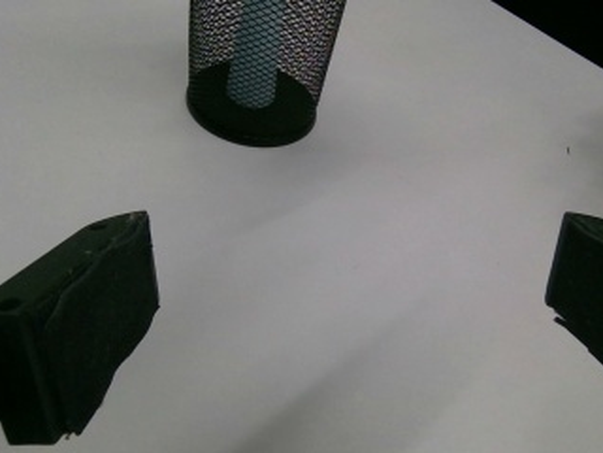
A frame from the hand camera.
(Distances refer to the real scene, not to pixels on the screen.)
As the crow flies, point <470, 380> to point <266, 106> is 0.17m.
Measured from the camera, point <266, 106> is 0.23m away.
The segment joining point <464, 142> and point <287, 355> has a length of 0.22m.
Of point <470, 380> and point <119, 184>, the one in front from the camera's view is point <470, 380>.
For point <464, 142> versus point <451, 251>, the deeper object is point <464, 142>.
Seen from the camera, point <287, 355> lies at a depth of 0.17m.
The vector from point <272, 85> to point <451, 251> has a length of 0.13m.
